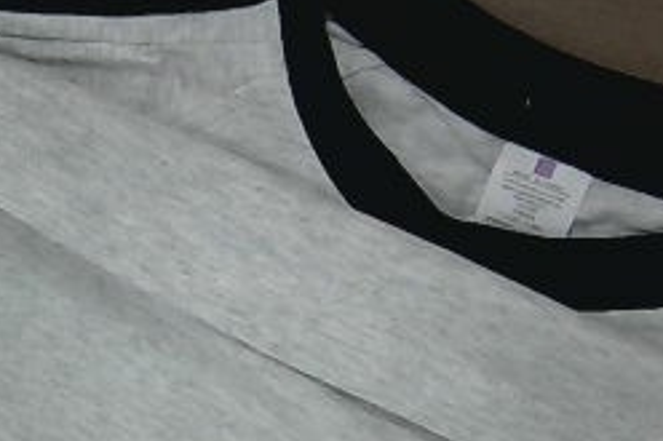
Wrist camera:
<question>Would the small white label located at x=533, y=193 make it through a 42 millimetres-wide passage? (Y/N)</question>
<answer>Y</answer>
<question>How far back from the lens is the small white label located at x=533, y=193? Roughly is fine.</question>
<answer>Roughly 0.35 metres</answer>
